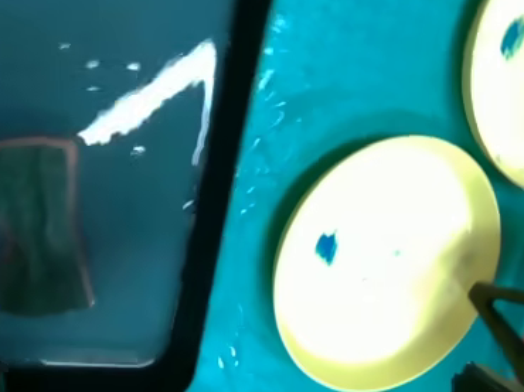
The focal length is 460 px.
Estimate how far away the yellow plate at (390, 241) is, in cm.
32.5
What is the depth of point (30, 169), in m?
0.22
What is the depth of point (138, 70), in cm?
24.8
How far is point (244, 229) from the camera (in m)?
0.30
